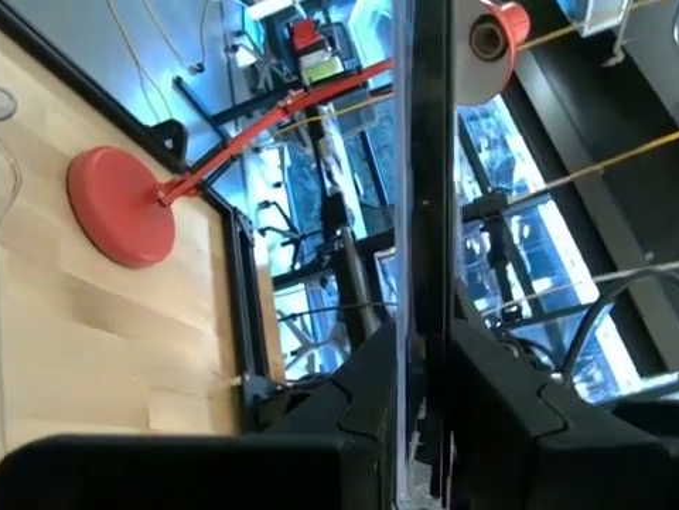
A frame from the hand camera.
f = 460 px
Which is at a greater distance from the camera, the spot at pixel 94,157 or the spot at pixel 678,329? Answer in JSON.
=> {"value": "spot at pixel 678,329"}
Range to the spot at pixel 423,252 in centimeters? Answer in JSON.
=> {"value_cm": 8.4}
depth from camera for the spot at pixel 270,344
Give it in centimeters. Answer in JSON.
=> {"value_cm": 83.9}
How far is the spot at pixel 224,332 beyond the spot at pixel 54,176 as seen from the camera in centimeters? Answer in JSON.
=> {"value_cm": 22.0}
